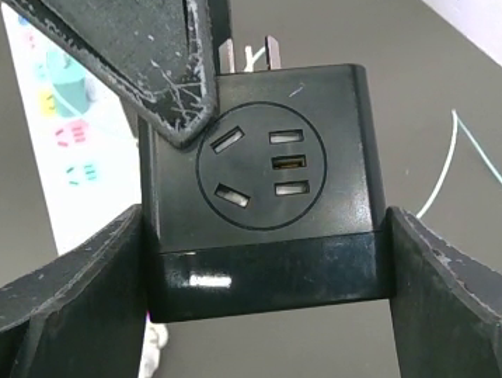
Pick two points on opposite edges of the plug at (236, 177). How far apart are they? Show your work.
Real span ~ 5.7 cm
Edges: (141, 188), (377, 163)
Apparent span = sqrt((377 - 141)**2 + (188 - 163)**2) = 237 px
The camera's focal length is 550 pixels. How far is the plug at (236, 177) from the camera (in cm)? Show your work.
Depth = focal length * real span / apparent span = 550 * 5.7 / 237 = 13.2 cm
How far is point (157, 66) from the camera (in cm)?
12.5
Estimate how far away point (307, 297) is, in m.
0.127
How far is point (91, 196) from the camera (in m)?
0.424
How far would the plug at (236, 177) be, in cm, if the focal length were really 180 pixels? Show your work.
Depth = focal length * real span / apparent span = 180 * 5.7 / 237 = 4.3 cm
